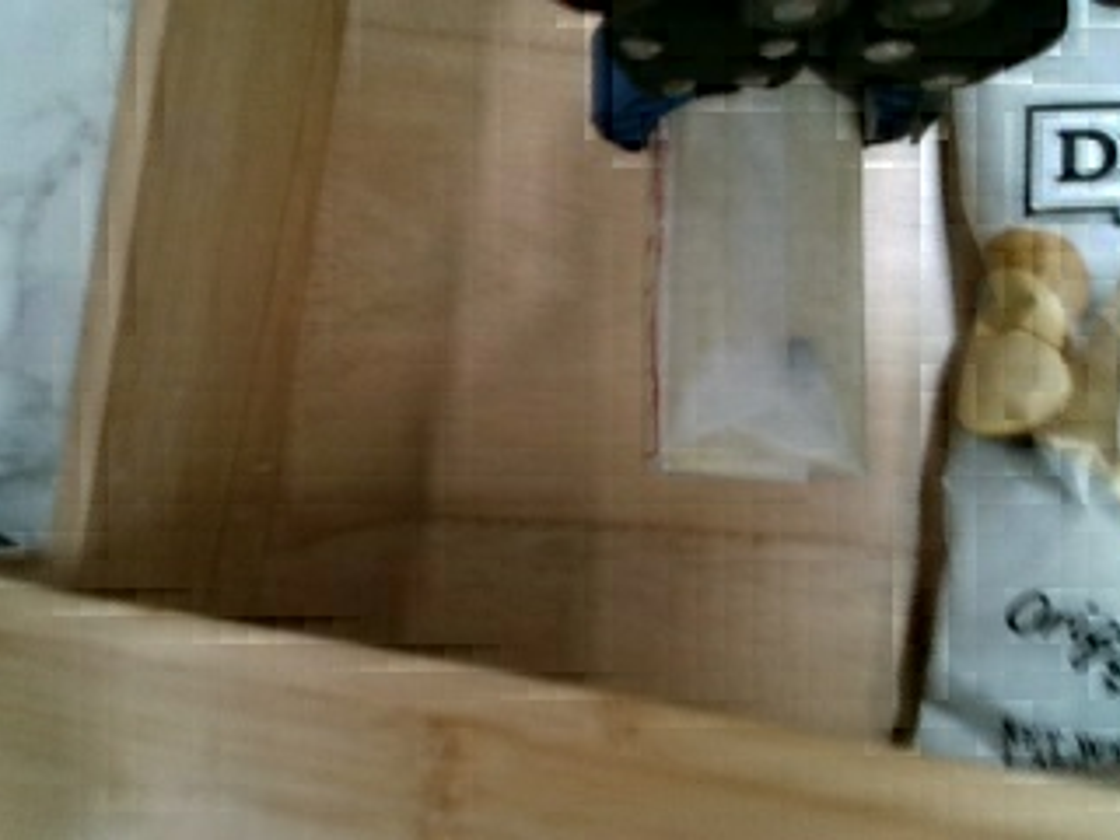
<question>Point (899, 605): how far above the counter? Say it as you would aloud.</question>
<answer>Three centimetres</answer>
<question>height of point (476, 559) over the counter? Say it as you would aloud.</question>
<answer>Three centimetres</answer>
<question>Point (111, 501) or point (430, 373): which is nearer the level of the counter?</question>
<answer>Point (430, 373)</answer>
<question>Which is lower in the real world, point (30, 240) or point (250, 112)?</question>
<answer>Point (30, 240)</answer>
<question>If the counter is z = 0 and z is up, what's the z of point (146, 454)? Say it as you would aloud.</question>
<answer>Ten centimetres</answer>
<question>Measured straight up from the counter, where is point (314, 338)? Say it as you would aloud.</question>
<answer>Three centimetres</answer>
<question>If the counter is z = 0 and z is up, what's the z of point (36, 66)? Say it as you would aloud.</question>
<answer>Zero centimetres</answer>
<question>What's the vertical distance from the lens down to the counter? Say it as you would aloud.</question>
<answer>Thirty-one centimetres</answer>
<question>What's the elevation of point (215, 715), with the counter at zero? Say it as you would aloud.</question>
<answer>Thirteen centimetres</answer>
